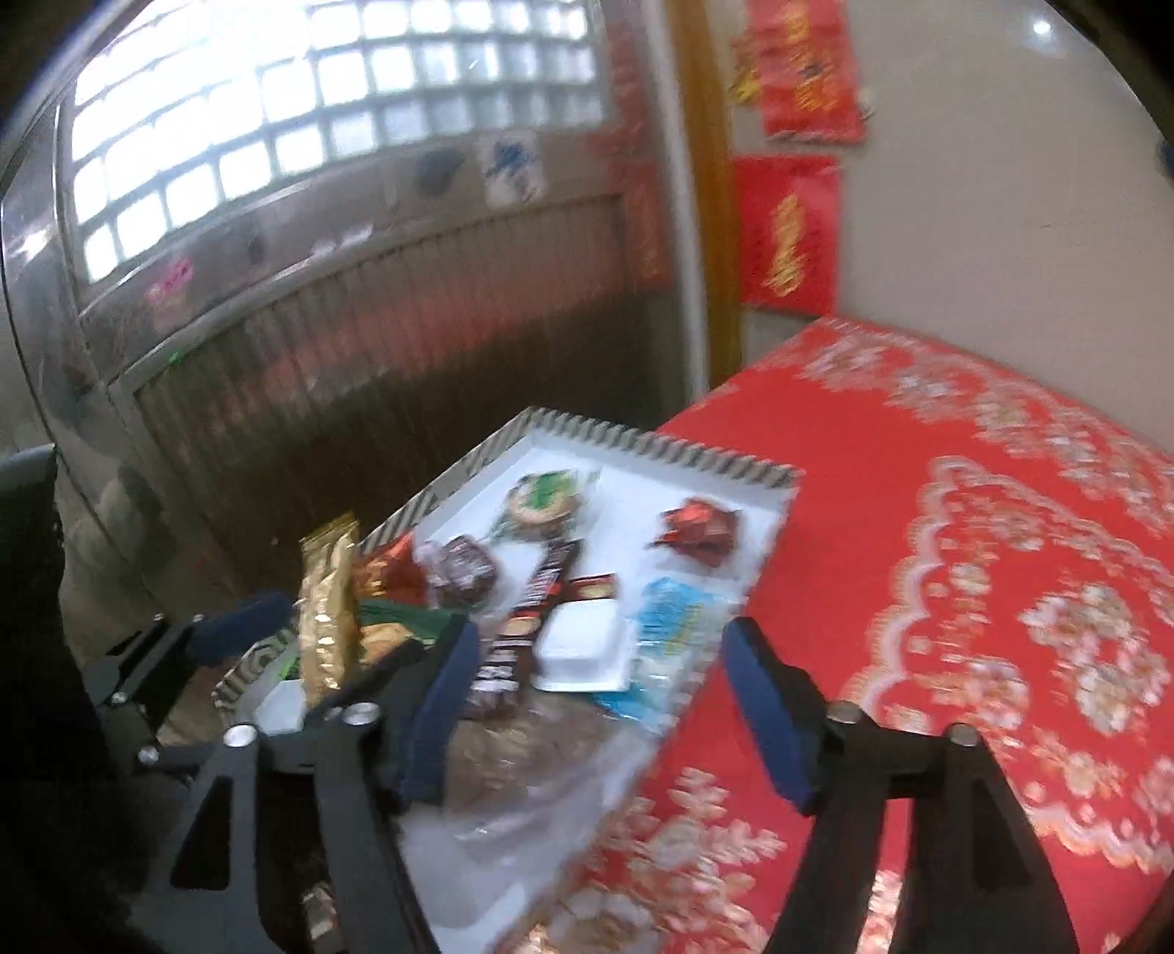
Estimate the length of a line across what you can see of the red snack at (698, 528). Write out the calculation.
Actual span ~ 3.2 cm
Edges: (688, 556), (709, 501)
Apparent span = sqrt((709 - 688)**2 + (556 - 501)**2) = 59 px
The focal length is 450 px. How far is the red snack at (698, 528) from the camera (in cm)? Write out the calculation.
Depth = focal length * actual span / apparent span = 450 * 3.2 / 59 = 24.4 cm
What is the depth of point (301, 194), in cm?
25.3
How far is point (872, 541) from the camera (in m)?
0.253
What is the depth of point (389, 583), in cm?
20.3
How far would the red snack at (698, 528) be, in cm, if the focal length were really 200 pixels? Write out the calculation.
Depth = focal length * actual span / apparent span = 200 * 3.2 / 59 = 10.8 cm
